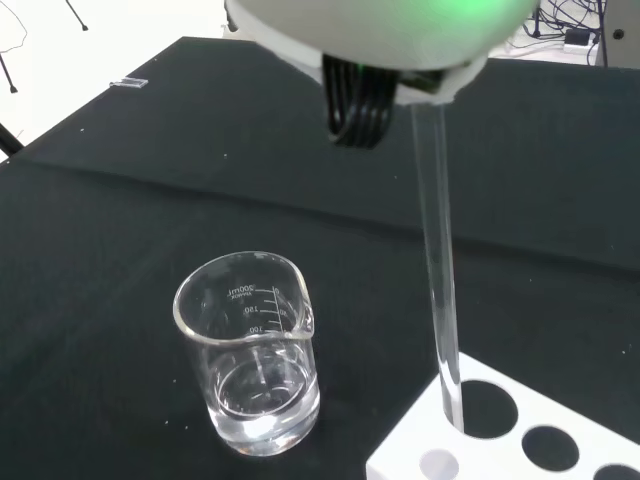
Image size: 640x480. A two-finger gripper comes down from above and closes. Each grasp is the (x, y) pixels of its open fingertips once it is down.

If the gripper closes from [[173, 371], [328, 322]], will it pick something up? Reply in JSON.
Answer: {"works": true}

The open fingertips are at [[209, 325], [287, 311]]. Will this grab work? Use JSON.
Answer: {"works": false, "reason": "too_narrow"}

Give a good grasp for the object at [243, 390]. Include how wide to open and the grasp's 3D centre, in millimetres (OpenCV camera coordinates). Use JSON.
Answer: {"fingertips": [[165, 356], [329, 312]], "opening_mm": 90, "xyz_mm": [-40, 50, 328]}

